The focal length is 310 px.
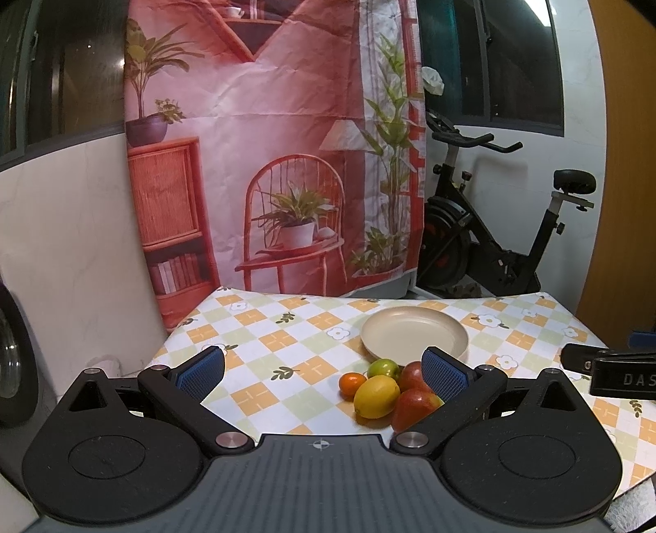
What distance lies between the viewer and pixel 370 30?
94.3 centimetres

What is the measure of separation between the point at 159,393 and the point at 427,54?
236.3 cm

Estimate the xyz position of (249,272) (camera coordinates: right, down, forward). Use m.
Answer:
(-0.243, -0.017, 1.027)

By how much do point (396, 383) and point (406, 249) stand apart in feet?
3.794

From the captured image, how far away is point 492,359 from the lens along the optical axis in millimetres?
465

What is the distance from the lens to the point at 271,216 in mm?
1002

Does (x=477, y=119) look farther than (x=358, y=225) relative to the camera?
Yes

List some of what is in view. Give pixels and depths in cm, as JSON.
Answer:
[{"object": "beige plate", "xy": [415, 333], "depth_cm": 55.3}, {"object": "green fruit", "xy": [382, 368], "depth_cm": 42.1}, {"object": "yellow lemon", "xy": [376, 397], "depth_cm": 36.3}]

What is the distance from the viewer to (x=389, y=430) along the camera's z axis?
35.9 cm

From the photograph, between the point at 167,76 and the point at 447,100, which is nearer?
the point at 167,76

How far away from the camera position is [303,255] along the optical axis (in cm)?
112.9

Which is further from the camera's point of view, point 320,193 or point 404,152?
point 404,152

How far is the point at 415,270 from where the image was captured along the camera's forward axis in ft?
5.176

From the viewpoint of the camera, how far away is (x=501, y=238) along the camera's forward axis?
146.9 cm

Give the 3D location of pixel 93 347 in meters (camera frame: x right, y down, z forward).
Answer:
(-0.948, 0.293, 0.995)

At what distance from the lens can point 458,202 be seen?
1.377 m

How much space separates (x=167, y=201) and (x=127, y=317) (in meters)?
0.584

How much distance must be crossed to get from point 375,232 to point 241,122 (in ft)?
2.419
